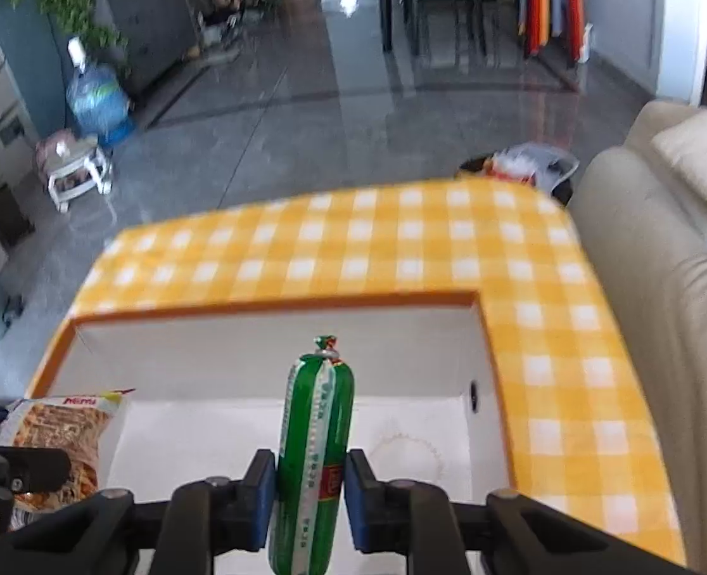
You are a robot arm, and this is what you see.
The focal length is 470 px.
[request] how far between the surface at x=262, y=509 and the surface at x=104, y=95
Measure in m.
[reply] 2.37 m
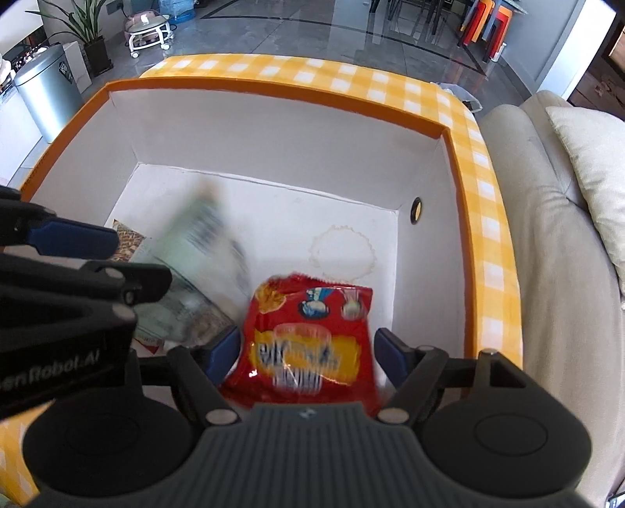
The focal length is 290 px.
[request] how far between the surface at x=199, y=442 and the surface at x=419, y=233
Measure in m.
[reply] 0.21 m
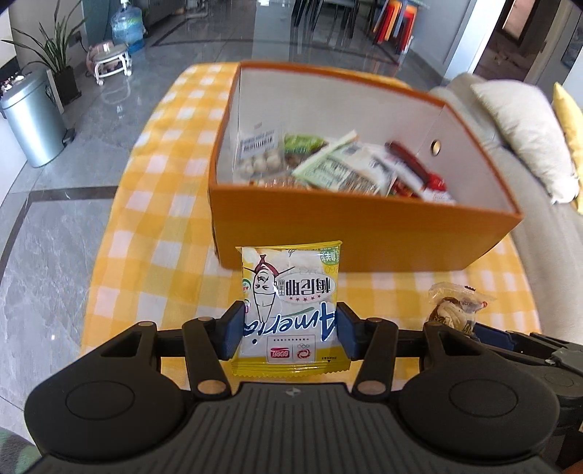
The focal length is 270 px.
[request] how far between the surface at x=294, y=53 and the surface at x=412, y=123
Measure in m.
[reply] 1.75 m
